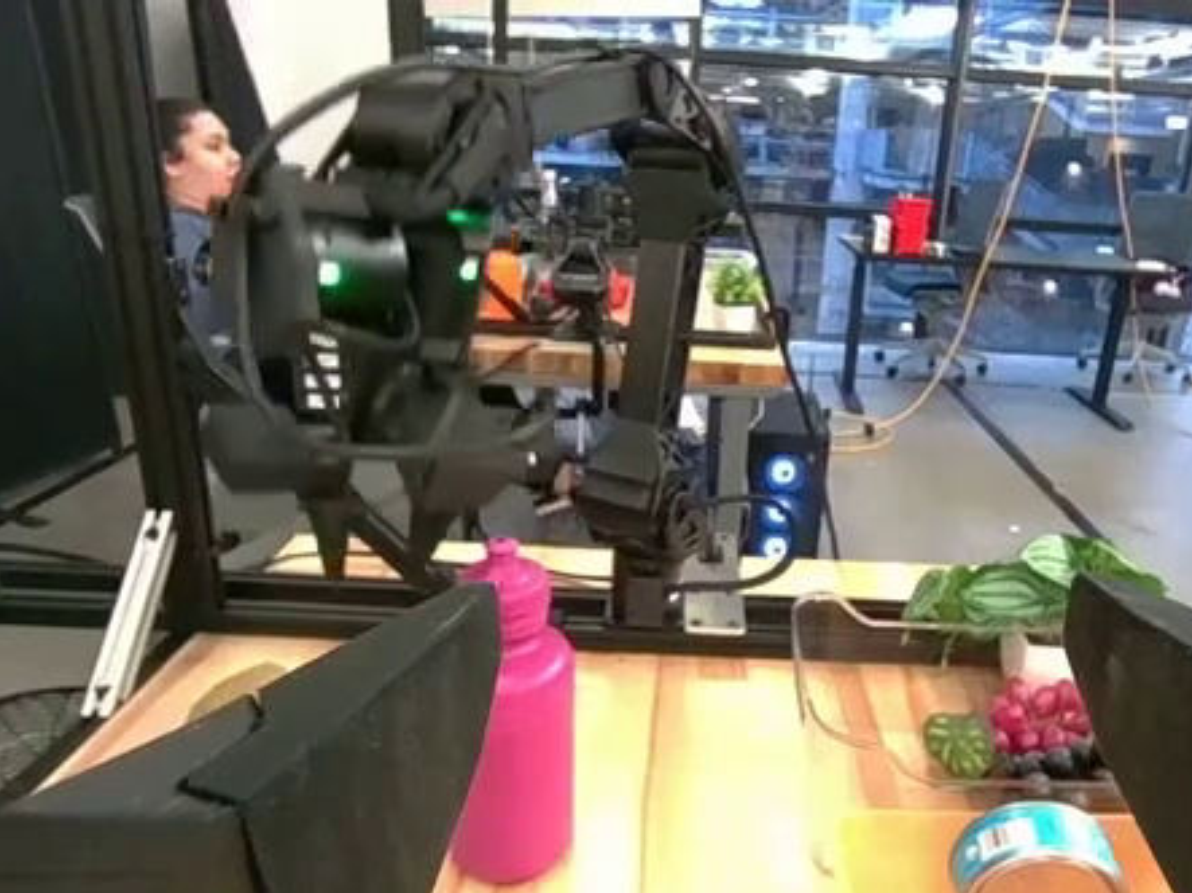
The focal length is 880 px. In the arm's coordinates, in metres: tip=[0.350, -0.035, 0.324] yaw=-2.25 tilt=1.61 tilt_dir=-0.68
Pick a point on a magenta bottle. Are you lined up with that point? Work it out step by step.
Magenta bottle: pixel (515, 824)
Where the gripper would land if it went straight down: below the image
Error right in the image ≈ -0.113 m
Error up in the image ≈ 0.287 m
Image right, in the arm's axes = (cos(yaw), sin(yaw)) = (cos(-2.25), sin(-2.25)) = (-0.628, -0.778)
Image up, in the arm's axes = (-sin(yaw), cos(yaw)) = (0.778, -0.628)
Move = error right · image right + error up · image up = -0.113 · (-0.628, -0.778) + 0.287 · (0.778, -0.628) = (0.294, -0.092) m
Target = tip + move = (0.350, -0.035) + (0.294, -0.092) = (0.644, -0.127) m
Length of the move = √(0.294² + (-0.092)²) = 0.308 m
Lined up (within 0.02 m)? 0.308 ≥ 0.02, so no
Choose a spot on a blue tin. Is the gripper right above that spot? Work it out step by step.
Blue tin: pixel (1039, 888)
Where the gripper would land if it went straight down: below the image
Error right in the image ≈ 0.155 m
Error up in the image ≈ 0.244 m
Image right, in the arm's axes = (cos(yaw), sin(yaw)) = (cos(-2.25), sin(-2.25)) = (-0.628, -0.778)
Image up, in the arm's axes = (-sin(yaw), cos(yaw)) = (0.778, -0.628)
Move = error right · image right + error up · image up = 0.155 · (-0.628, -0.778) + 0.244 · (0.778, -0.628) = (0.092, -0.274) m
Target = tip + move = (0.350, -0.035) + (0.092, -0.274) = (0.442, -0.309) m
Length of the move = √(0.092² + (-0.274)²) = 0.289 m
Lined up (within 0.02 m)? 0.289 ≥ 0.02, so no
